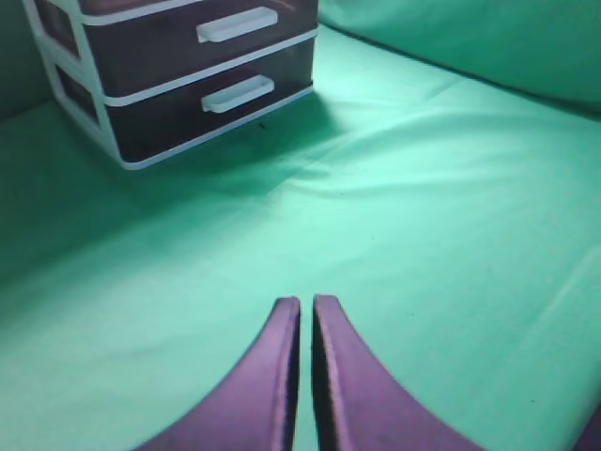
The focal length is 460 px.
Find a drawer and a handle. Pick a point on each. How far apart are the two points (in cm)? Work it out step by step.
Drawer: pixel (146, 52), depth ≈ 51.4 cm
Handle: pixel (249, 89), depth ≈ 62.6 cm
Offset across the image ≈ 10.1 cm
Depth offset = 62.6 - 51.4 = 11.2 cm
Total distance = √(offset across the image² + depth offset²) = √(10.1² + 11.2²) = 15.1 cm
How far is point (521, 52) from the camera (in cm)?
73.1
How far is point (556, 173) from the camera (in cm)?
62.1
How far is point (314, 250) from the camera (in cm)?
50.0
